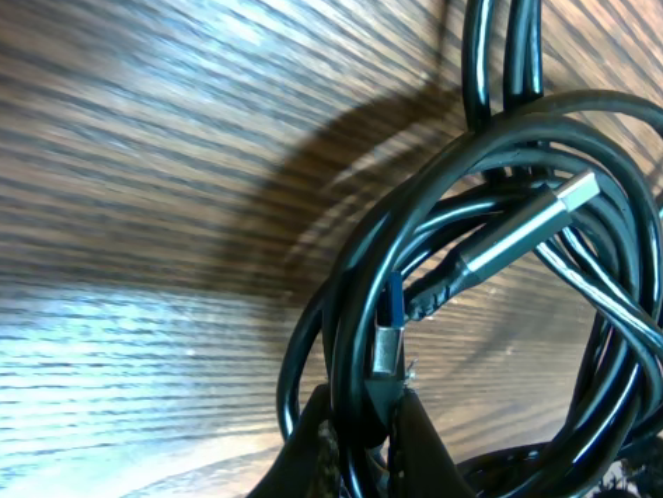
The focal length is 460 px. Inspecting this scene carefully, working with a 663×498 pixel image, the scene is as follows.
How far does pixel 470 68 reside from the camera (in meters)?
0.088

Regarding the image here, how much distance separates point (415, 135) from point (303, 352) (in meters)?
0.053

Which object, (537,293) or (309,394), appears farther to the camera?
(537,293)

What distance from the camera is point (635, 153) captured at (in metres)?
0.143

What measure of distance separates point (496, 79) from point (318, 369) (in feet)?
0.283

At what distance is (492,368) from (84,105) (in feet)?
0.511

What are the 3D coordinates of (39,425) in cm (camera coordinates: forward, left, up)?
(9.6, 5.7, -3.5)

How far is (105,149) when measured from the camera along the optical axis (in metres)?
0.075

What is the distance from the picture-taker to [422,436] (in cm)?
6.9

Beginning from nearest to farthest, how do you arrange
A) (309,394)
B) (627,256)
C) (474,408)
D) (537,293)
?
1. (627,256)
2. (309,394)
3. (537,293)
4. (474,408)

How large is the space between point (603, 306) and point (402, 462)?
6.7 centimetres

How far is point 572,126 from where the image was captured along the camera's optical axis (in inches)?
3.33

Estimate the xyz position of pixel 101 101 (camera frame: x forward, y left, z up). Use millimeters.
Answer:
(72, 34, 22)

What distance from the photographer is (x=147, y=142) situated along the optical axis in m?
0.078

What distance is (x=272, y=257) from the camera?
0.100 meters

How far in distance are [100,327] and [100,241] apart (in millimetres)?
18

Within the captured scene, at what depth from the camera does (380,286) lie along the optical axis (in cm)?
8.0

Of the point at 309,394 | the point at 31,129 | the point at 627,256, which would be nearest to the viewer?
the point at 31,129

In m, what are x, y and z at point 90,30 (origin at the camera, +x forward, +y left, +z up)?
(0.067, 0.034, 0.031)

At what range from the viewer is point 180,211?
0.281 ft

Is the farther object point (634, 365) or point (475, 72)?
point (634, 365)

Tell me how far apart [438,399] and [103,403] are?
11.0 cm
